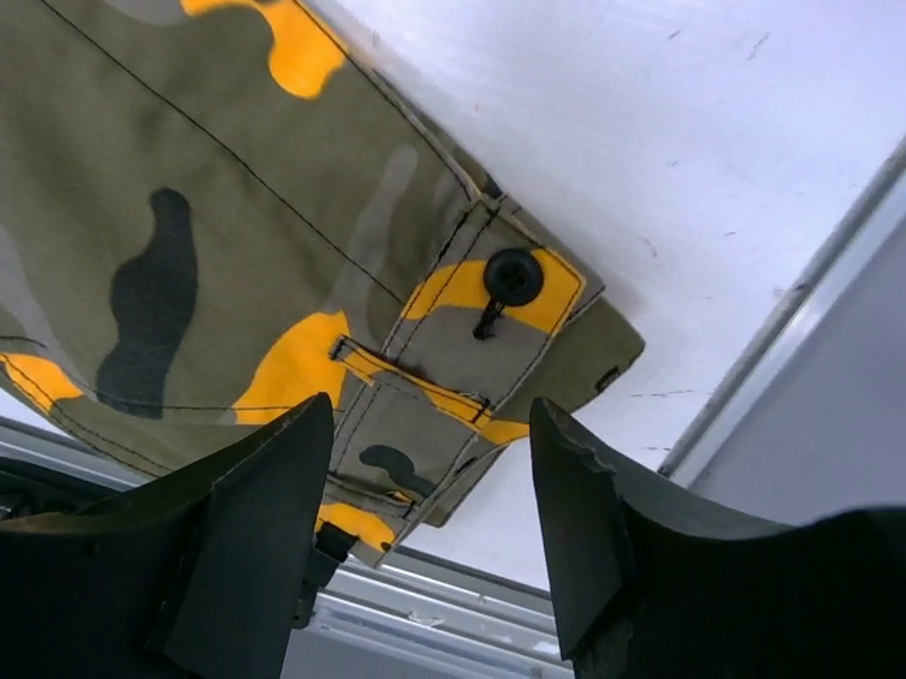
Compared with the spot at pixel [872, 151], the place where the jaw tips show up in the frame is lower.
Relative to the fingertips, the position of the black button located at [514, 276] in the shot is higher.
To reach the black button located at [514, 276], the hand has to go right.
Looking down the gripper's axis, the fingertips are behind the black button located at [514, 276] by 49 millimeters.
